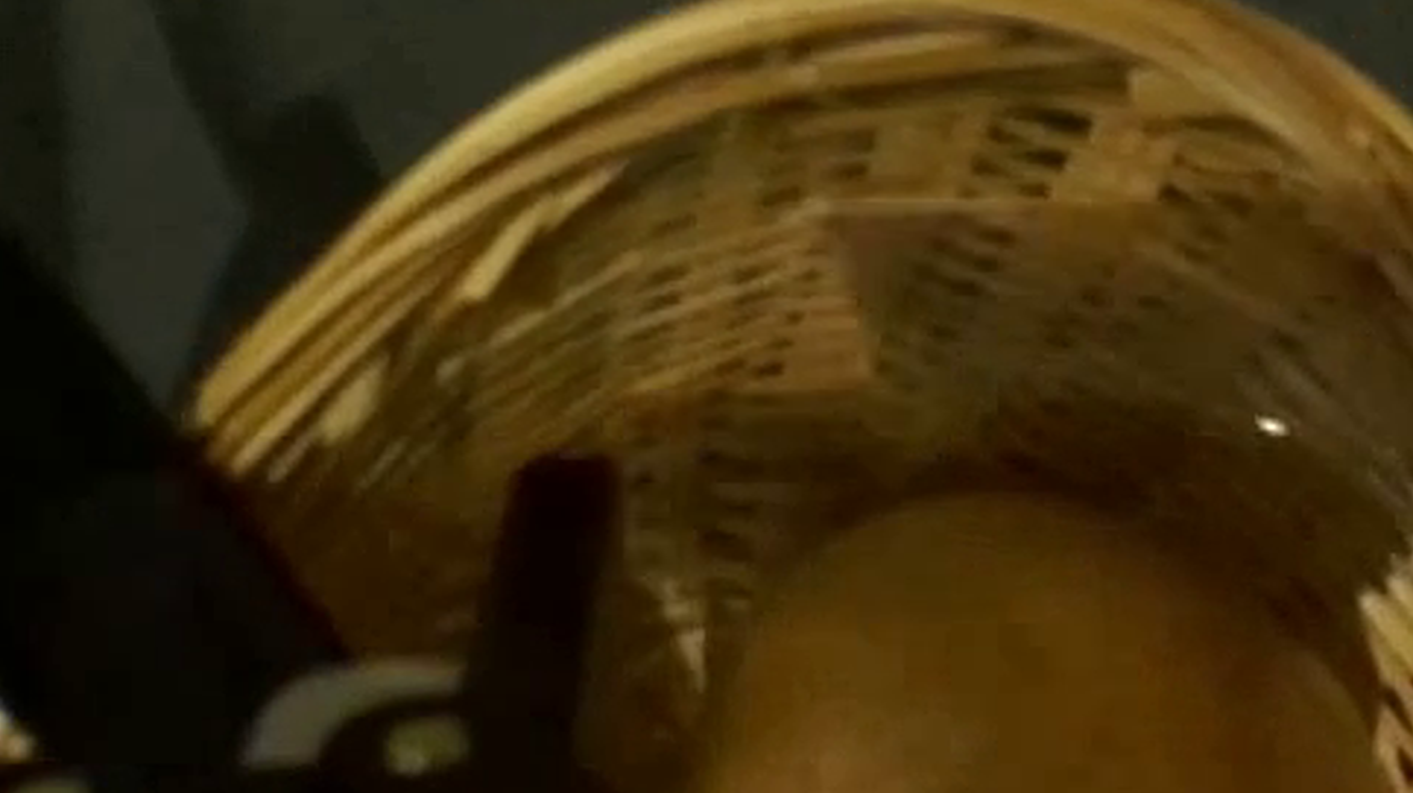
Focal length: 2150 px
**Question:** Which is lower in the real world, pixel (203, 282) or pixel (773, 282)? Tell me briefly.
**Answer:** It's pixel (203, 282).

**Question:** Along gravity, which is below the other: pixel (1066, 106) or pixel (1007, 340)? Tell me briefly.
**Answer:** Pixel (1007, 340) is lower.

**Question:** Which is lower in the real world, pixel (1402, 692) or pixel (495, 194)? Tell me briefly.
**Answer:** Pixel (1402, 692) is lower.

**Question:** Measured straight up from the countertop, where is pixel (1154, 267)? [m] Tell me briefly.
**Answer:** Its height is 0.048 m.

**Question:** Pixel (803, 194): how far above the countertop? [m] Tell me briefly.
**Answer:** Its height is 0.052 m.

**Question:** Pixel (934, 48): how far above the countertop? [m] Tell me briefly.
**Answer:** Its height is 0.069 m.

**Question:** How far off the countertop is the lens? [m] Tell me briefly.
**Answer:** It's 0.224 m up.

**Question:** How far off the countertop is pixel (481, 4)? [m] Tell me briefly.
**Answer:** It's 0.000 m up.

